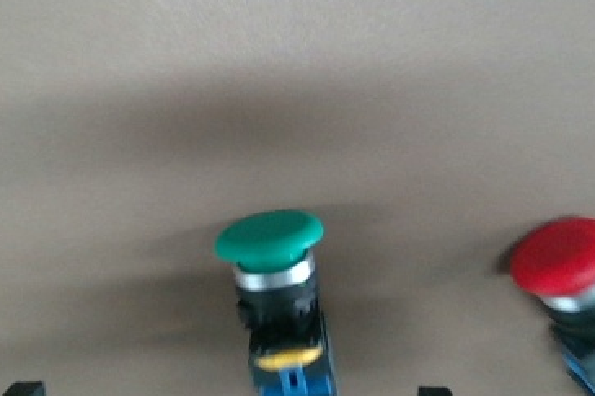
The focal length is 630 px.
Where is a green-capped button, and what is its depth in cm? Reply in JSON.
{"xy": [266, 243], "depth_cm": 22.1}
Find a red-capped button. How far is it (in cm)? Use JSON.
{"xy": [566, 253], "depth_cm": 22.6}
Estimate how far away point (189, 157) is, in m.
0.236
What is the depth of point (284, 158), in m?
0.237
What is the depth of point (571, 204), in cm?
24.2
